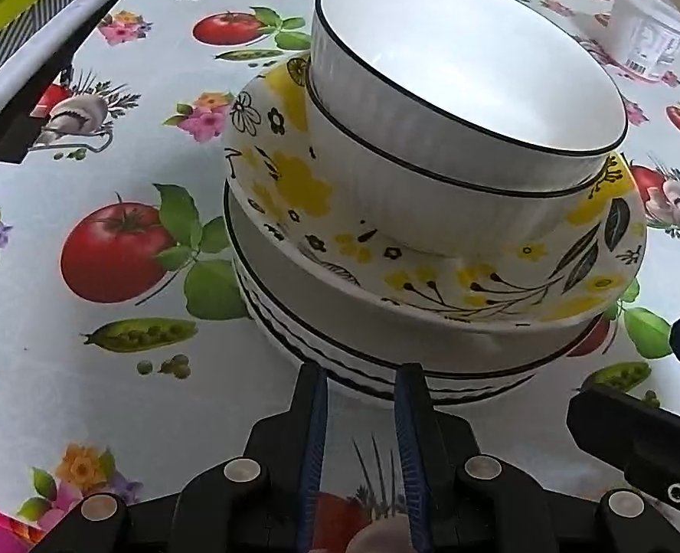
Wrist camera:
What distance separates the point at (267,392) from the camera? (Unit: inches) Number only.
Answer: 8.0
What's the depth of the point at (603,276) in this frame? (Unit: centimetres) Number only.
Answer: 15.1
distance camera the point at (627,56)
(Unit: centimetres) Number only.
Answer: 42.6
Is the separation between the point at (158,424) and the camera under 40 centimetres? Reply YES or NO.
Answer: YES
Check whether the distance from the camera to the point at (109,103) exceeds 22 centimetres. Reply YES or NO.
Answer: YES
